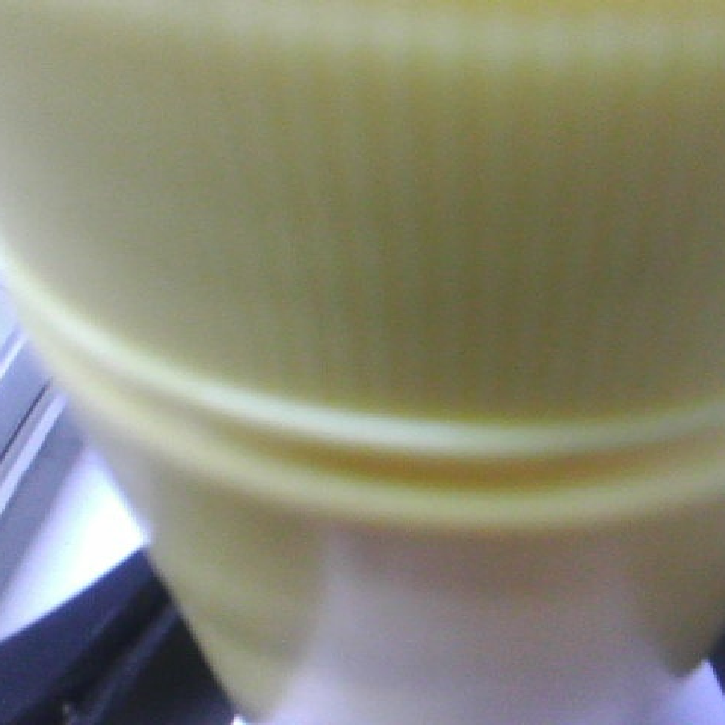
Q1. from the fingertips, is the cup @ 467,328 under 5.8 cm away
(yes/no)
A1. yes

